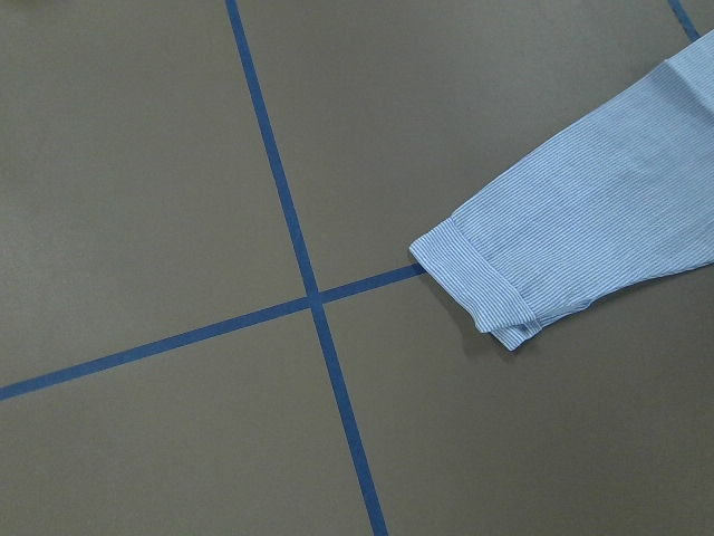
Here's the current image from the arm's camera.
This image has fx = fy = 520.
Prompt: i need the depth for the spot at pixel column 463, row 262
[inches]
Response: about 16.0 inches

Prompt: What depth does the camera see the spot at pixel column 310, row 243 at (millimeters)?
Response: about 423 millimeters

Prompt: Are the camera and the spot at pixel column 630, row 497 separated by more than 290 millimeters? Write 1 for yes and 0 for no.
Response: 1

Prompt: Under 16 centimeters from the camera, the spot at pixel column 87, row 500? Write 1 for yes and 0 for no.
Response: 0

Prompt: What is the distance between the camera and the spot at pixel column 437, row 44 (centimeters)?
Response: about 47.1 centimeters

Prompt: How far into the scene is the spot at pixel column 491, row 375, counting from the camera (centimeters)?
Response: about 39.1 centimeters

